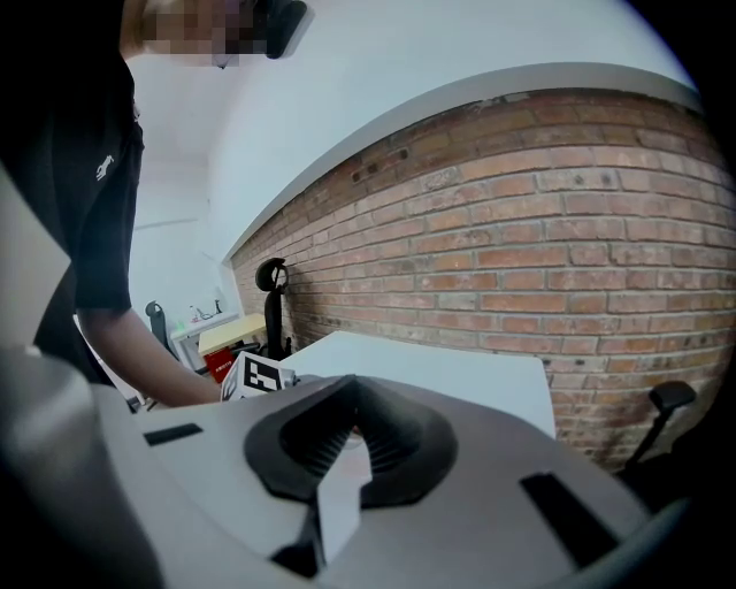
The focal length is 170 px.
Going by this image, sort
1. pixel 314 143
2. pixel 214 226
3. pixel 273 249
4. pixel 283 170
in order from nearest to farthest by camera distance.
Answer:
1. pixel 314 143
2. pixel 283 170
3. pixel 273 249
4. pixel 214 226

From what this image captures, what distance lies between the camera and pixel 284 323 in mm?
1187

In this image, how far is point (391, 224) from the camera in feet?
1.724

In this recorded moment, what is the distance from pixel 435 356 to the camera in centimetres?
49.1

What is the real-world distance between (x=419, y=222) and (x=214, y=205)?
2.320 m

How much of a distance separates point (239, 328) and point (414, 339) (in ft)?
4.221

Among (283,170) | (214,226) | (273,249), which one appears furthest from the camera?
(214,226)

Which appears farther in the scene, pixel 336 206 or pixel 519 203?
pixel 336 206

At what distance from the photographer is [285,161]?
54.7cm

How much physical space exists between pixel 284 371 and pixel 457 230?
490 mm

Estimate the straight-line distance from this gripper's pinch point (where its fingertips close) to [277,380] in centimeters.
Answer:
15.1

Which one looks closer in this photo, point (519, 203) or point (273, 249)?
point (519, 203)

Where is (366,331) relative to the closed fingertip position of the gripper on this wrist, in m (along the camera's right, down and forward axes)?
(0.002, 0.110, 0.601)

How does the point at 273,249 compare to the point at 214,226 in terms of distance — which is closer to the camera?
the point at 273,249

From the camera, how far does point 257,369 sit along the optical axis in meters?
0.182

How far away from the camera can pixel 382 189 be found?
50.7 cm

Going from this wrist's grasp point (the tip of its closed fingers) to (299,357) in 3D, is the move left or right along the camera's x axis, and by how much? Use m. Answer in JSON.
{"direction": "left", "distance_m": 0.259}

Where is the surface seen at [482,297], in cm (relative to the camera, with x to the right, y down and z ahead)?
(30.7, 1.3, 41.6)

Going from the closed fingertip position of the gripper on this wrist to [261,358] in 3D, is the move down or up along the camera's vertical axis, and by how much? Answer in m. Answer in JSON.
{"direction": "down", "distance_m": 0.036}

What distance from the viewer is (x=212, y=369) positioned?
104.6cm

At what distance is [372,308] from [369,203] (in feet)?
1.249

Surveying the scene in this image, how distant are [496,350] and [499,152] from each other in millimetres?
521

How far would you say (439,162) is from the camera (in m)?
0.385

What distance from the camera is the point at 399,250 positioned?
1.748 ft

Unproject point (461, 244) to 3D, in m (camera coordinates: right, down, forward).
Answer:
(0.248, -0.127, 0.418)

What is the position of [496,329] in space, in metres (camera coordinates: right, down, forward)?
(0.352, 0.102, 0.408)

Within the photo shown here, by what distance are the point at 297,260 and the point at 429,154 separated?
0.763 metres
